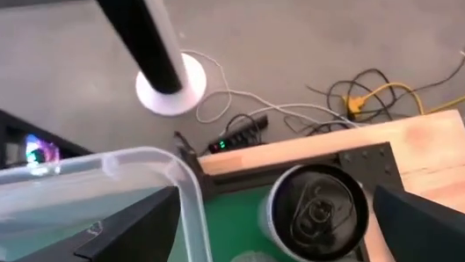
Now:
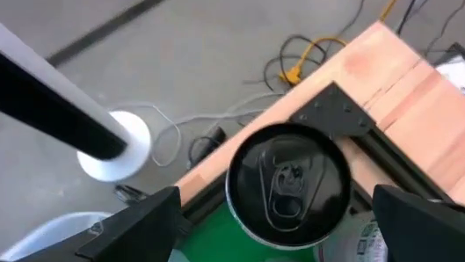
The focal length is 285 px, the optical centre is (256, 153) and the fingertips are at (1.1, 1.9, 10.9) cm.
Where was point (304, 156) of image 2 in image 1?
[338, 198]
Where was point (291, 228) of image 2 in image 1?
[303, 243]
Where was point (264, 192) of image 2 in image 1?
[297, 208]
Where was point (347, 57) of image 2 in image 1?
[411, 126]
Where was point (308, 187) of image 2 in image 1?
[330, 222]
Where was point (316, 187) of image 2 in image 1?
[336, 225]
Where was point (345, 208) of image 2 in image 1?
[348, 251]
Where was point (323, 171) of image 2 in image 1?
[347, 216]
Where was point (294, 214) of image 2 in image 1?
[311, 235]
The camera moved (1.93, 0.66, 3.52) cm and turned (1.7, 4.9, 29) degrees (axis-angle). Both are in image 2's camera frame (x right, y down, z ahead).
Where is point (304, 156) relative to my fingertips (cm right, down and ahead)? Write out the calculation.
Same point in image 1: (338, 198)
Lens distortion: small
Without the rotation = (338, 198) rotated by (-1.7, -4.9, -29) degrees = (327, 167)
Parallax in x = 327 - 304 = 23 px
Pixels from centre = 327 - 256 = 71 px
Depth = (focal length * move right - pixels from centre * move ahead) / parallax = (285 * 1.93 - 71 * 3.52) / 23 = (550.05 - 249.92) / 23 = 300.13 / 23 = 13.0 cm
Right of the camera = (x - centre x) * depth / focal length = (304 - 256) * 13.0 / 285 = 2.2 cm
Down from the camera = (y - centre y) * depth / focal length = (156 - 153) * 13.0 / 285 = 0.1 cm
From the fingertips = (right, down, depth) - fingertips = (2.2, 0.1, 13.0) - (1.1, 1.9, 10.9) = (1.1, -1.8, 2.1) cm
Would the fingertips close on that exact spot? no
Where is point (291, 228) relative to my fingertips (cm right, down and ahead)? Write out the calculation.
Same point in image 1: (303, 243)
Lens distortion: small
Without the rotation = (303, 243) rotated by (-1.7, -4.9, -29) degrees = (319, 223)
Parallax in x = 319 - 291 = 28 px
Pixels from centre = 319 - 256 = 63 px
Depth = (focal length * move right - pixels from centre * move ahead) / parallax = (285 * 1.93 - 63 * 3.52) / 28 = (550.05 - 221.76) / 28 = 328.29 / 28 = 11.7 cm
Right of the camera = (x - centre x) * depth / focal length = (291 - 256) * 11.7 / 285 = 1.4 cm
Down from the camera = (y - centre y) * depth / focal length = (228 - 153) * 11.7 / 285 = 3.1 cm
From the fingertips = (right, down, depth) - fingertips = (1.4, 3.1, 11.7) - (1.1, 1.9, 10.9) = (0.3, 1.2, 0.8) cm
Would the fingertips close on that exact spot? maybe
